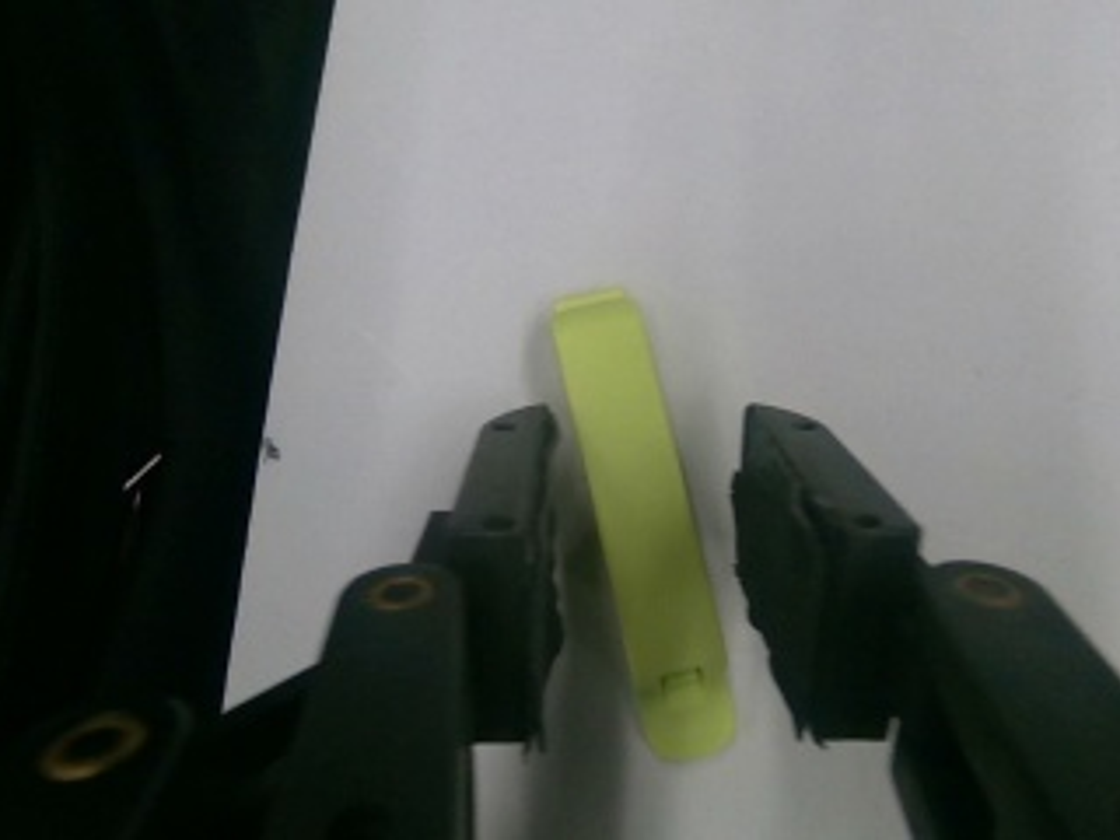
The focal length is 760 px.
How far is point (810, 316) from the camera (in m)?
0.119
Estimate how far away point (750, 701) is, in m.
0.112
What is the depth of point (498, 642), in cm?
7.0
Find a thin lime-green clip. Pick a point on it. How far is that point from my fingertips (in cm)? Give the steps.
Where the fingertips would meet: pixel (639, 464), depth ≈ 11.2 cm
Thin lime-green clip: pixel (628, 453), depth ≈ 10.8 cm
Forward = object depth − fingertip depth = 10.8 − 11.2 = -0.4 cm
Right of the fingertips ≈ -0.2 cm
Down from the fingertips ≈ -0.2 cm
Distance = √(forward² + right² + down²) = √((-0.4)² + (-0.2)² + (-0.2)²) = 0.5 cm
